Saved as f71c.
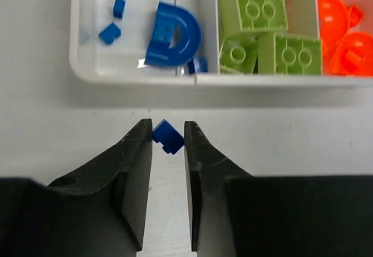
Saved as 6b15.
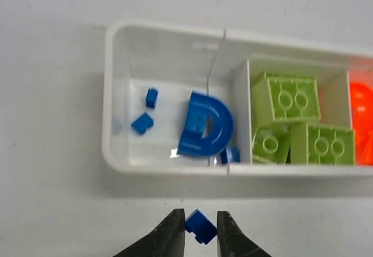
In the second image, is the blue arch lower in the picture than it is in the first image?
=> yes
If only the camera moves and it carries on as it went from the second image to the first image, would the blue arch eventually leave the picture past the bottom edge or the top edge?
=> the top edge
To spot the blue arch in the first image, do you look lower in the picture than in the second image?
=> no
